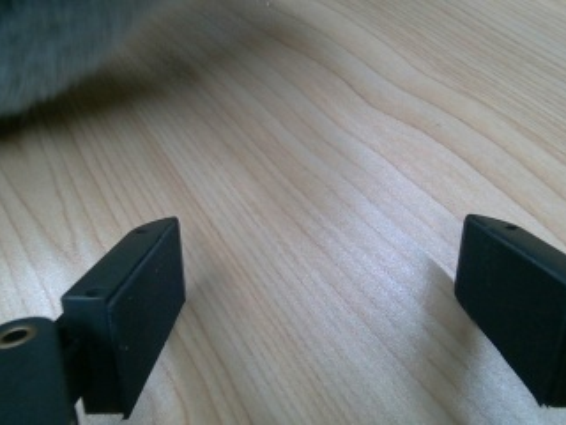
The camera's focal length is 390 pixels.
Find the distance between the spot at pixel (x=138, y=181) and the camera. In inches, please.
4.8

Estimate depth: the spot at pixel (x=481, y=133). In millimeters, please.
130

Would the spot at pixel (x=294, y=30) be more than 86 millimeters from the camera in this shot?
yes

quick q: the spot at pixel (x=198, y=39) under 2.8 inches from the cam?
no

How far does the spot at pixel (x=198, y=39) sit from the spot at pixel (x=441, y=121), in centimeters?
9.9

